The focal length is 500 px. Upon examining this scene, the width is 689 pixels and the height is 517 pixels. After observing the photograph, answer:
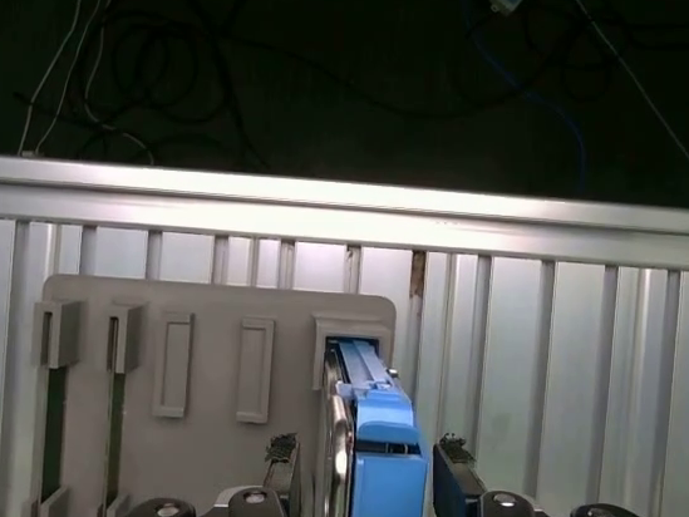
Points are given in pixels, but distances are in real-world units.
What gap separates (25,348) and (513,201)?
0.306 m

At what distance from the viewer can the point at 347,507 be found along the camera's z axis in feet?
0.475

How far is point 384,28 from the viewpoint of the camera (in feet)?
3.666

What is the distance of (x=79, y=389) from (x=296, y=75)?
965 millimetres

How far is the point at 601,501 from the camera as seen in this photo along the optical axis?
0.310 meters

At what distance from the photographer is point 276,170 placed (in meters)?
1.115

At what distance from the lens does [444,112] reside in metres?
1.133

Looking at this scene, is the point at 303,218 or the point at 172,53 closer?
the point at 303,218

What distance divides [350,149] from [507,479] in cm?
90.6

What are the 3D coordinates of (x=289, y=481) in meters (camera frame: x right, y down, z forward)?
(-0.013, 0.052, 0.116)

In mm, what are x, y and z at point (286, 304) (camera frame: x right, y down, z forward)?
(-34, 27, 289)

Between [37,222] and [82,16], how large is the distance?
41.70 inches

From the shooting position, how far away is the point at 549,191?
1156 mm

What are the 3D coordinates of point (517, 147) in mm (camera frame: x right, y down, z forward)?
(395, -254, 1147)

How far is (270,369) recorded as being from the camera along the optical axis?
0.279 meters

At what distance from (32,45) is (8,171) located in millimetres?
1063

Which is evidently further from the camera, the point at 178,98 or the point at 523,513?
the point at 178,98

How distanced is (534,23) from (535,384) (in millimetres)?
1078

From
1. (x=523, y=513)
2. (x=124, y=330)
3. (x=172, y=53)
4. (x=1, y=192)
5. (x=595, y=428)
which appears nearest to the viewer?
(x=523, y=513)

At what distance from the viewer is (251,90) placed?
1109 millimetres

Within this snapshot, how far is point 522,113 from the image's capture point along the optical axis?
3.753 feet

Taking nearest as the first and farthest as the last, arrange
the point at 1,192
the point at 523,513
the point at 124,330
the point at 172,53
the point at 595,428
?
1. the point at 523,513
2. the point at 124,330
3. the point at 1,192
4. the point at 595,428
5. the point at 172,53
